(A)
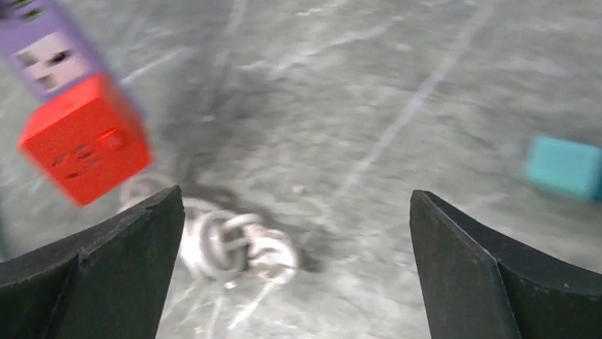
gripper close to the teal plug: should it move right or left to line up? Right.
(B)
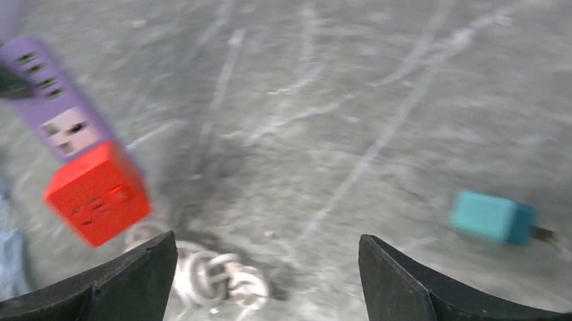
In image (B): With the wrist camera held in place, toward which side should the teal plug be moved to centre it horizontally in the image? Left.
